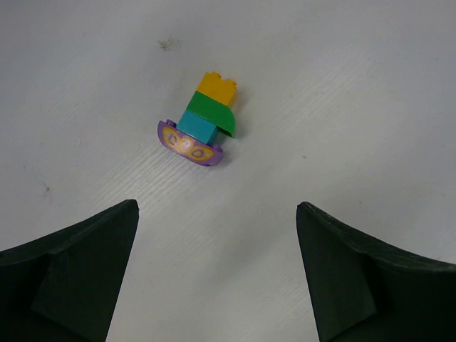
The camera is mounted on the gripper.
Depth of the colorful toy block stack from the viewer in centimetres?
Estimated at 24.4 centimeters.
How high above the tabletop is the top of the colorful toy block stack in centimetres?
It reaches 3.1 centimeters.
